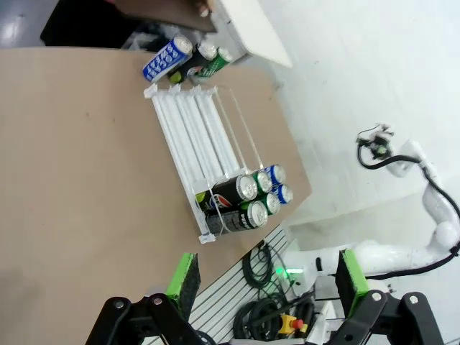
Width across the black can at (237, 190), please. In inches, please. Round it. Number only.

2

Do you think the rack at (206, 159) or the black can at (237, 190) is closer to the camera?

black can

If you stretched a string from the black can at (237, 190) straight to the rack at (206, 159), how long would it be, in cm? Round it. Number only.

18

